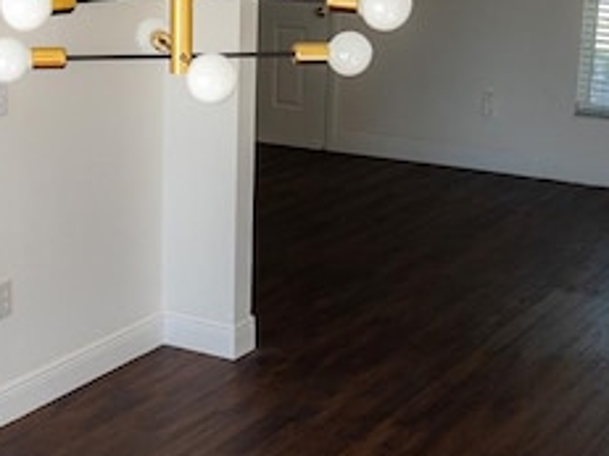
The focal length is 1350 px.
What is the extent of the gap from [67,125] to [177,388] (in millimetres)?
1030

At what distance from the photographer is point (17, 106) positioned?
4.22m

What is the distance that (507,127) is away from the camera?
8.43m

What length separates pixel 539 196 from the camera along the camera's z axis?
7.96 m

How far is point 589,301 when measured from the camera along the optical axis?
19.8 ft

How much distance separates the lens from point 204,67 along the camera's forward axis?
8.35 ft

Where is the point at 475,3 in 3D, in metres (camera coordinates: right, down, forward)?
(1.03, -1.35, 8.33)

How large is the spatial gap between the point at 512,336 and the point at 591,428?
0.93 metres

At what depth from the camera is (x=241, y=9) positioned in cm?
484

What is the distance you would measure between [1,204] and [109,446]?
33.4 inches

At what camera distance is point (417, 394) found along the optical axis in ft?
16.0

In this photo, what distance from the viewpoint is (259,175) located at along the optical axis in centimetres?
831

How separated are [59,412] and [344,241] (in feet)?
8.54

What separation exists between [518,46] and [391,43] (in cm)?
81

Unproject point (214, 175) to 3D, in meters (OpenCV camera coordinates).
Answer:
(-0.33, -0.19, 4.98)

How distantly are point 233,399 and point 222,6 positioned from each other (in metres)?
1.39

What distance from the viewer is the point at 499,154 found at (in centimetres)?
849

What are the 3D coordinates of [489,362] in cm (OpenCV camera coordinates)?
(69, 51, 522)
